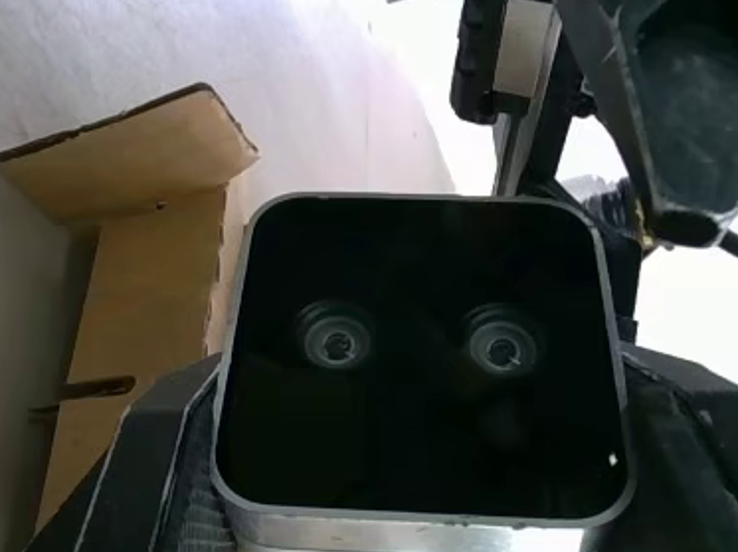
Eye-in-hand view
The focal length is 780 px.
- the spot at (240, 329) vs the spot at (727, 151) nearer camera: spot at (727, 151)
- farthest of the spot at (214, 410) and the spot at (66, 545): spot at (214, 410)
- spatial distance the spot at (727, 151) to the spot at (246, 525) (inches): 2
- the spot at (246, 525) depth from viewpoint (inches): 3
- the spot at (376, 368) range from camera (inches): 3
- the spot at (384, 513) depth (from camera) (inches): 3
